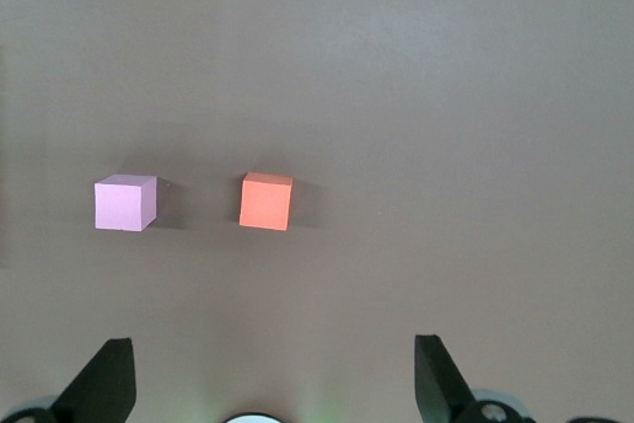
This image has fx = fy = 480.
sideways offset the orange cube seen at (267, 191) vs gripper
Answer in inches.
1.4 in to the left
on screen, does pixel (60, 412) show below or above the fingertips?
below
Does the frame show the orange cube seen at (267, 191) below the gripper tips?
no
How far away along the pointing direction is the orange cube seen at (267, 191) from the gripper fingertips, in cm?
44.2 cm
